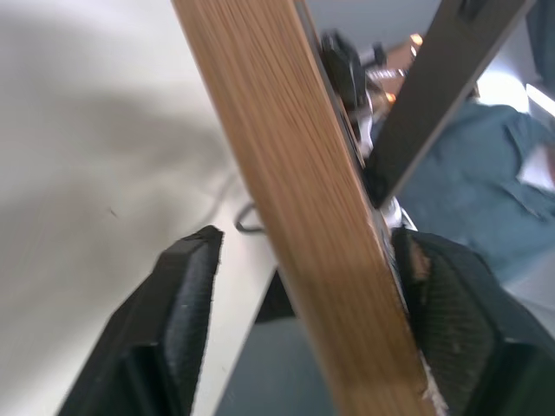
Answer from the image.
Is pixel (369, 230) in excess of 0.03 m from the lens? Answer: yes
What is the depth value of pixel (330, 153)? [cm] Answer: Approximately 8.7 cm.
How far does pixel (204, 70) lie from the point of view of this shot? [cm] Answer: Estimated at 9.0 cm.
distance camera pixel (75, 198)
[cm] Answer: 18.8 cm or so.
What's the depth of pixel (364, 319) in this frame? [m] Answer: The depth is 0.085 m.
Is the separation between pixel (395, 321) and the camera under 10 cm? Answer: yes
